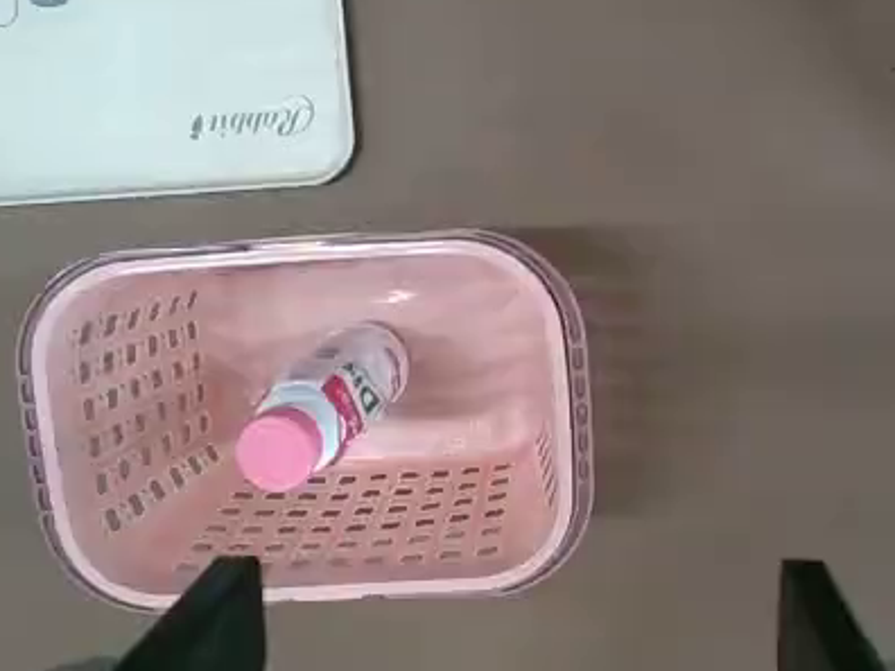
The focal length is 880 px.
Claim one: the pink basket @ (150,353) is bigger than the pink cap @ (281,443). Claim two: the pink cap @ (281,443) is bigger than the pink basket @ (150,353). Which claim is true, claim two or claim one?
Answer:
claim one
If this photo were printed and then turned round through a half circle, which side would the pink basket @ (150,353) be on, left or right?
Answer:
right
